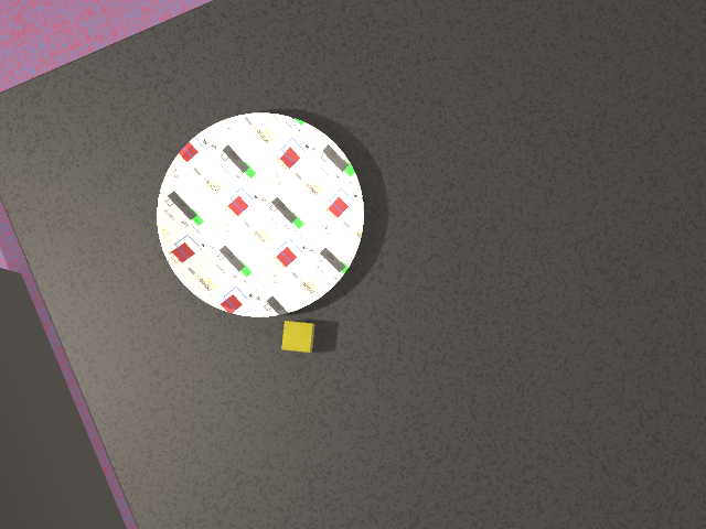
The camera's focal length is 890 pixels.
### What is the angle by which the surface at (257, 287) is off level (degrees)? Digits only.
32

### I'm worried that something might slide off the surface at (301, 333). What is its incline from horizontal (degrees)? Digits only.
0

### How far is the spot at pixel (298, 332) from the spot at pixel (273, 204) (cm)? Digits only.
14.4

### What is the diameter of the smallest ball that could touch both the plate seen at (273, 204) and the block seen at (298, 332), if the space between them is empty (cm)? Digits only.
0.7

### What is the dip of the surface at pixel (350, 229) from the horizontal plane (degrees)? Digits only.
36

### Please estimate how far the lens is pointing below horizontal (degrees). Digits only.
84

